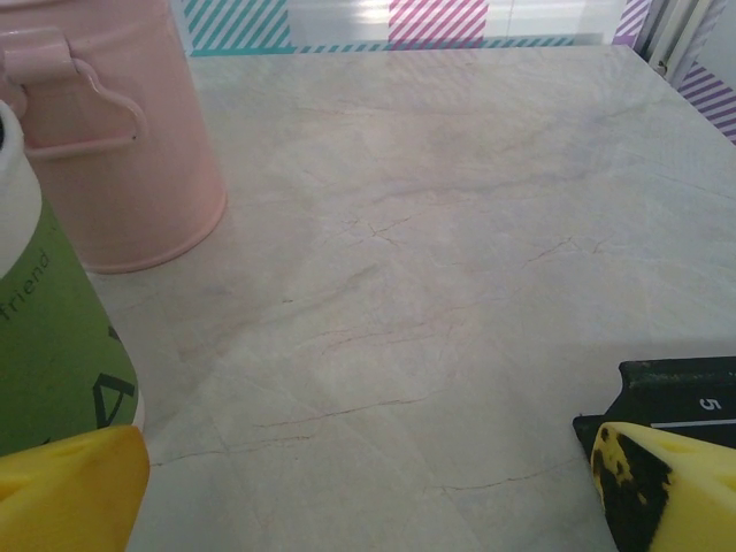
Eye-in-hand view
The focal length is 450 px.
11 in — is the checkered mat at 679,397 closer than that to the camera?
Yes
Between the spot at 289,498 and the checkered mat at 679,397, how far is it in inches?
4.8 in
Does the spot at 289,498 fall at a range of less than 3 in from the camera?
No
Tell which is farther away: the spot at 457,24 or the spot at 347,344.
The spot at 457,24
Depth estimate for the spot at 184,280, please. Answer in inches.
8.3 in
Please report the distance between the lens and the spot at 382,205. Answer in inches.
9.7 in
